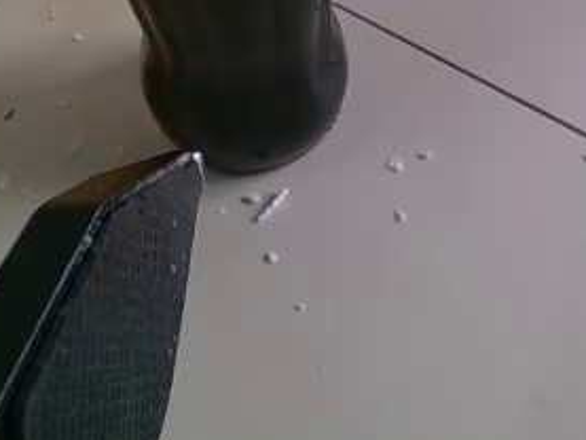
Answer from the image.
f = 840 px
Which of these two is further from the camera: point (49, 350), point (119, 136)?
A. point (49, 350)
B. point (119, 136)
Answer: B
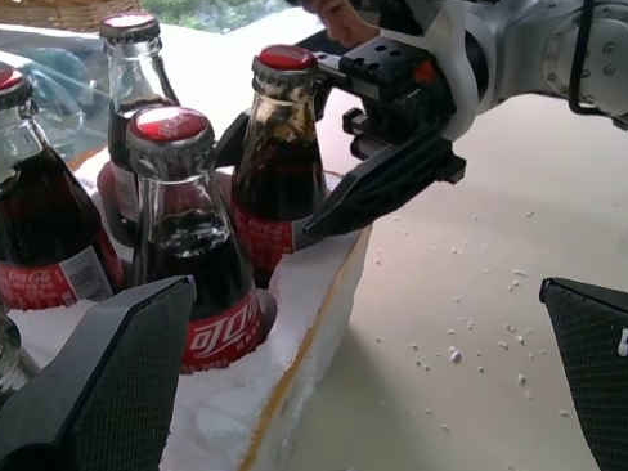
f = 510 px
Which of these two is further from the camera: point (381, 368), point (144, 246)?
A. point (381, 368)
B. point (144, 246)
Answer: A
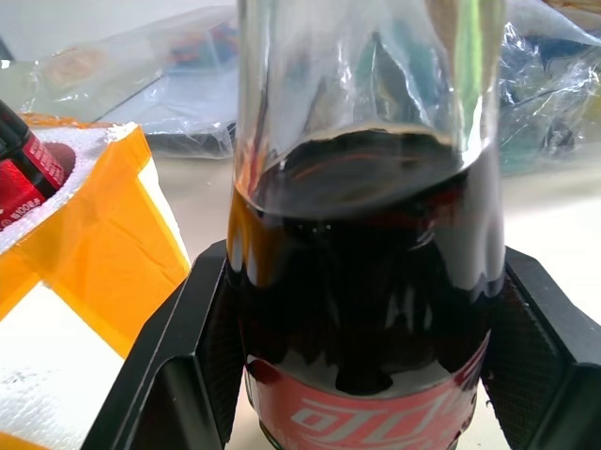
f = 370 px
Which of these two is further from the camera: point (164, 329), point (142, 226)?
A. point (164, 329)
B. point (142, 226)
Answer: B
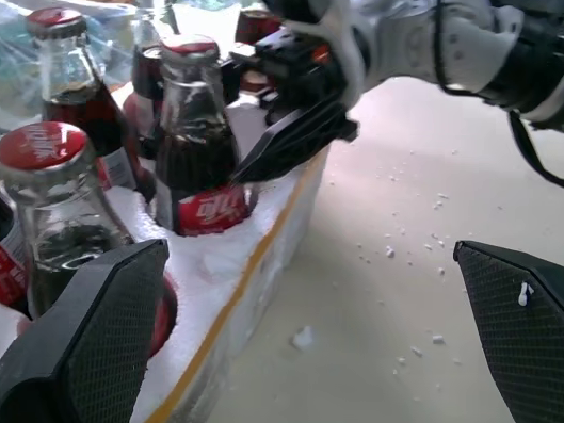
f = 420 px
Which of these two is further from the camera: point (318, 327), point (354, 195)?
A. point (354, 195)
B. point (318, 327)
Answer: A
